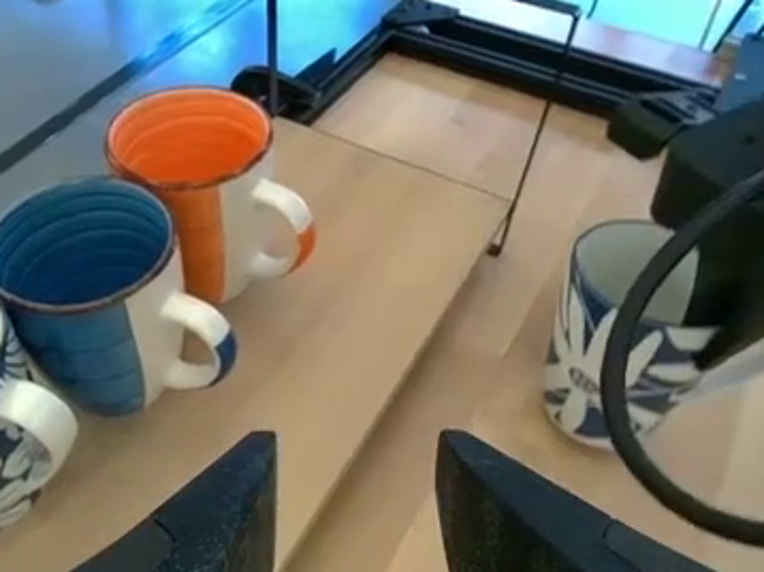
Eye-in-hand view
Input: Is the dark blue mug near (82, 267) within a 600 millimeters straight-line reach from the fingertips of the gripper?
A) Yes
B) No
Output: A
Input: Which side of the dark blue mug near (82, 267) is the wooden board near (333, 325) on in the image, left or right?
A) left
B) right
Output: B
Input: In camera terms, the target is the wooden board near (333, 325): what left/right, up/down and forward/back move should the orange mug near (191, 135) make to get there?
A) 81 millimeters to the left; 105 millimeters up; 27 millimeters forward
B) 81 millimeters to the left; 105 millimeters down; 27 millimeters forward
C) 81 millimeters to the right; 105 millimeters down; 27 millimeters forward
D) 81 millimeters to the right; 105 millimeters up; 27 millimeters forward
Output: C
